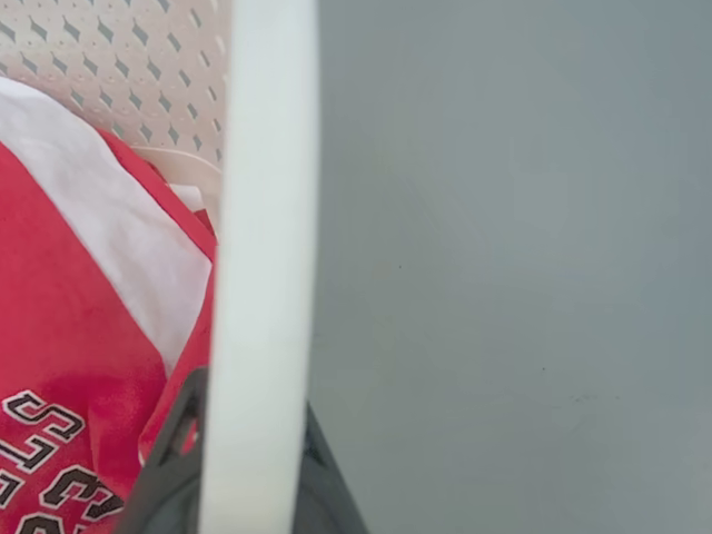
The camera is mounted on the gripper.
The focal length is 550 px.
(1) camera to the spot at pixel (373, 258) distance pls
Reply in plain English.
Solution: It's 225 millimeters away.
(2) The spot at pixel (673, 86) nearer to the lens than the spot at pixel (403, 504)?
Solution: Nope
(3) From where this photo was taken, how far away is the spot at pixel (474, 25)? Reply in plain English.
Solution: Close to 247 millimeters.
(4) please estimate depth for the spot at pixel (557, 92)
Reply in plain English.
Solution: The depth is 241 millimeters.
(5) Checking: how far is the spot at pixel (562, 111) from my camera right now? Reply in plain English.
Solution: About 239 millimeters.
